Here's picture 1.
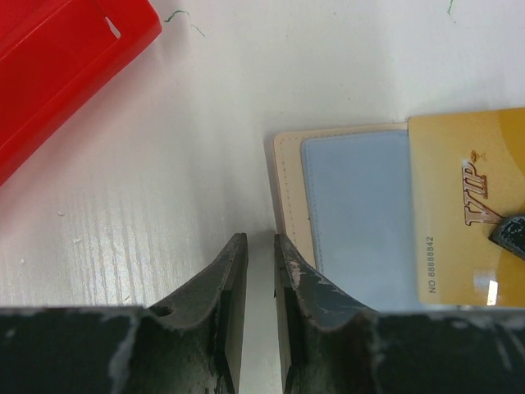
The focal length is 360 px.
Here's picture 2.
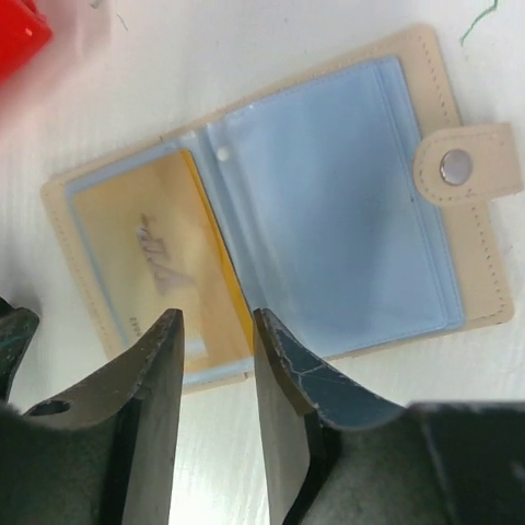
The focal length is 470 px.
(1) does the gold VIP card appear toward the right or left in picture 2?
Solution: Left
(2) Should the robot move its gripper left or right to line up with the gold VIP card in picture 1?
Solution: Right
